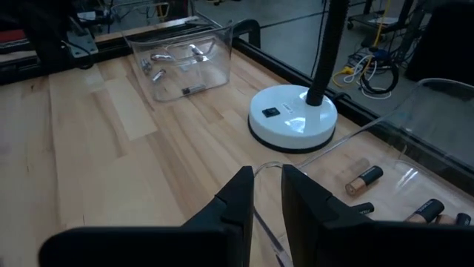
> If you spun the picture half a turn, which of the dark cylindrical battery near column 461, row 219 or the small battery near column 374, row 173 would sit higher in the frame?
The dark cylindrical battery
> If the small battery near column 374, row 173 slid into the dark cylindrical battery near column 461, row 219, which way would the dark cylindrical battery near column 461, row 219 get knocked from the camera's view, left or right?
Right
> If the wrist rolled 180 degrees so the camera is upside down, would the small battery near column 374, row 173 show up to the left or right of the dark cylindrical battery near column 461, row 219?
Right
